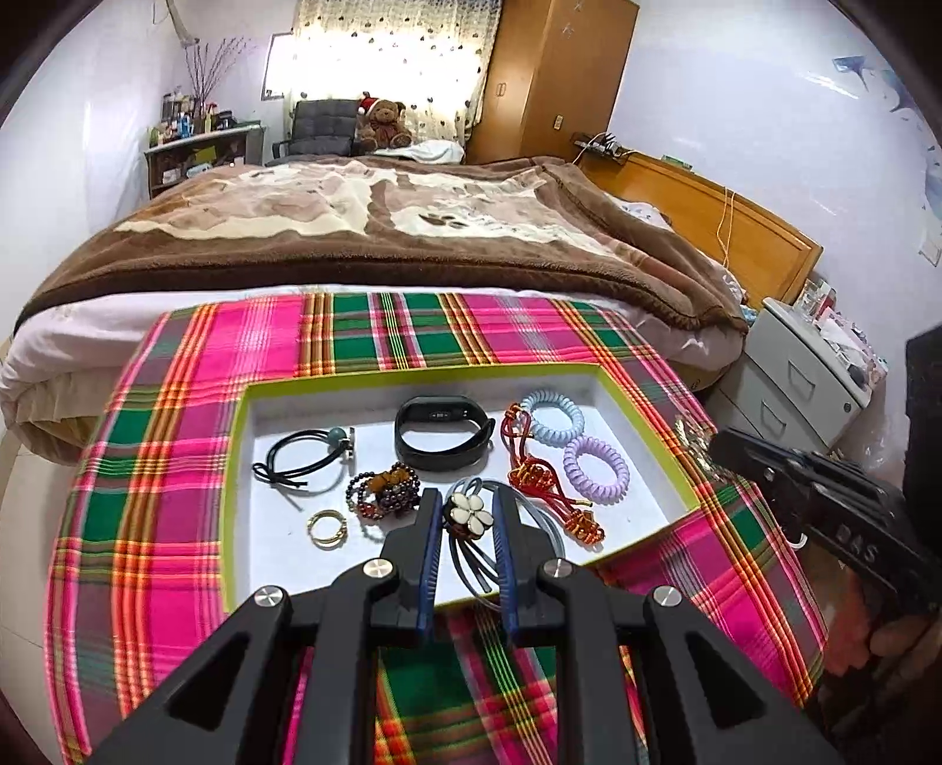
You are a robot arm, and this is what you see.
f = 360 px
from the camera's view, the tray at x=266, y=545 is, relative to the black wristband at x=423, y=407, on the left.
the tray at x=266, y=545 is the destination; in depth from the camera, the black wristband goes closer
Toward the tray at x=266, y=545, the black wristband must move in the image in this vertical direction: down.
